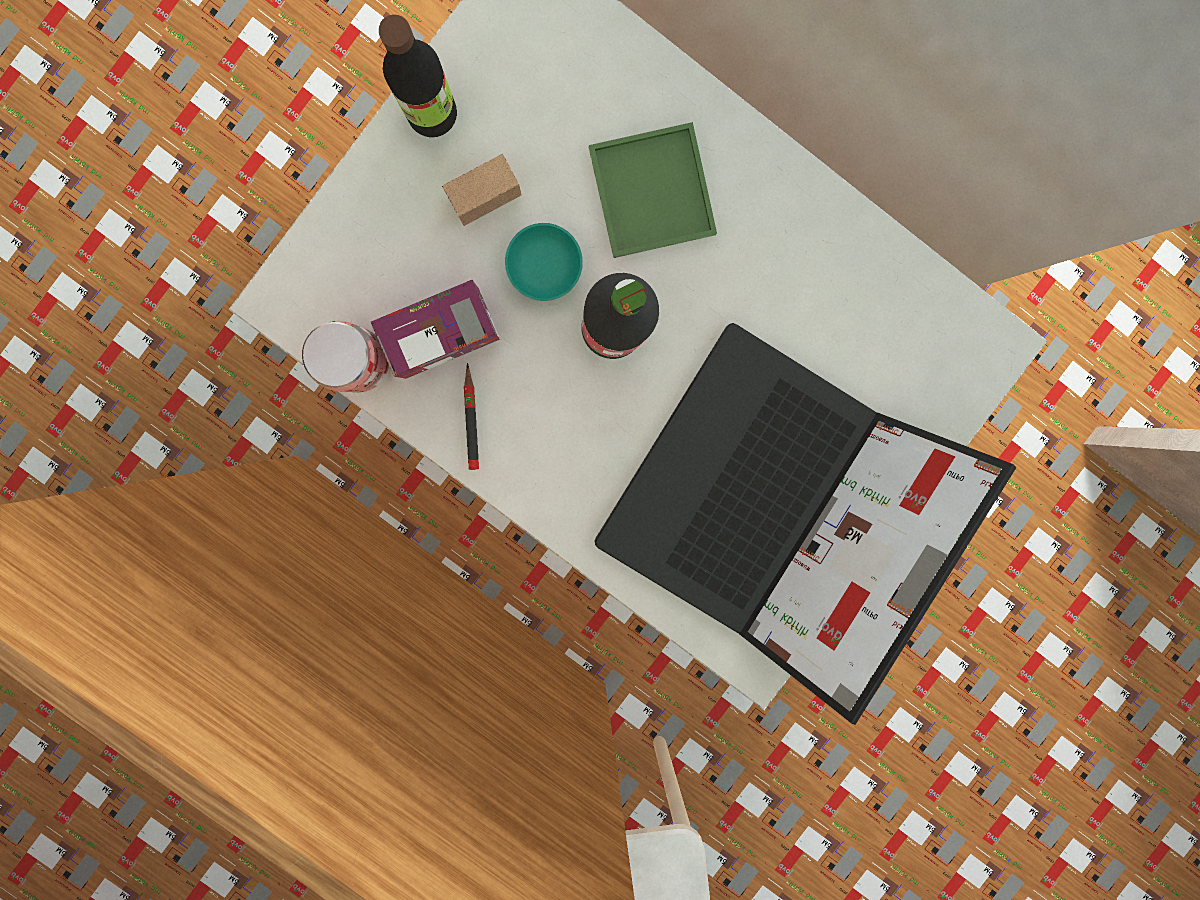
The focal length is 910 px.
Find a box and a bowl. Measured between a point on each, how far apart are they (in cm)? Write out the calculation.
Box: pixel (435, 330), depth ≈ 101.5 cm
Bowl: pixel (543, 261), depth ≈ 108.8 cm
Offset across the image ≈ 14.9 cm
Depth offset = 108.8 - 101.5 = 7.3 cm
Total distance = √(offset across the image² + depth offset²) = √(14.9² + 7.3²) = 16.6 cm
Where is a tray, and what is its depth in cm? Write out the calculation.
Location: (652, 190)
Opposite edges: (640, 134), (665, 246)
Size in the image = √((665 - 640)² + (246 - 134)²) = 115 px
True size ≈ 13.7 cm
Depth = focal length · true size / size in the image = 910 · 13.7 / 115 = 108.4 cm
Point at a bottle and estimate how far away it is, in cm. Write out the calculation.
Location: (416, 79)
Opposite edges: (390, 87), (439, 63)
Size in the image = √((439 - 390)² + (87 - 63)²) = 55 px
True size ≈ 5.6 cm
Depth = focal length · true size / size in the image = 910 · 5.6 / 55 = 92.7 cm
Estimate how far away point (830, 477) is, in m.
1.104
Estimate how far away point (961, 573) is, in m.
2.015
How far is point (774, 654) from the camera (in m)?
1.057
